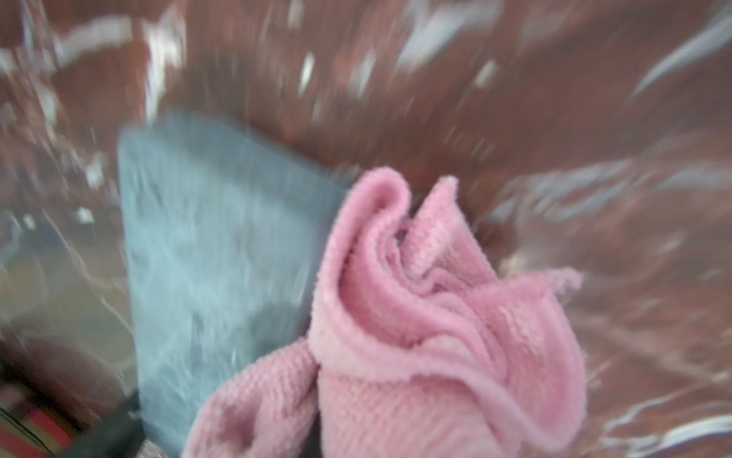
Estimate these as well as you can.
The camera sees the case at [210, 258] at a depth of 7 centimetres.
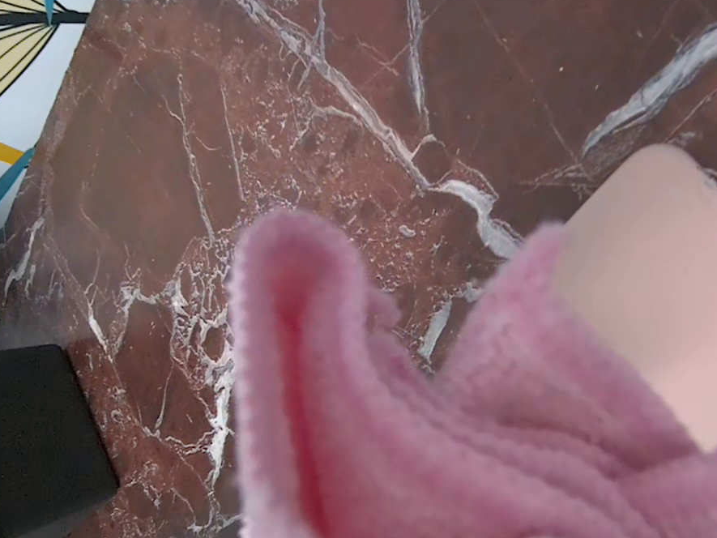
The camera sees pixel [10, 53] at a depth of 48 centimetres.
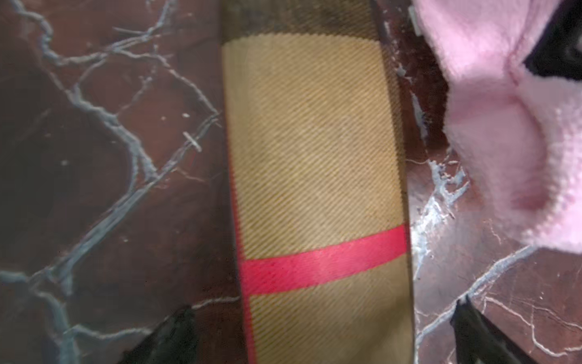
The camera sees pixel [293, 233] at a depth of 8 centimetres.
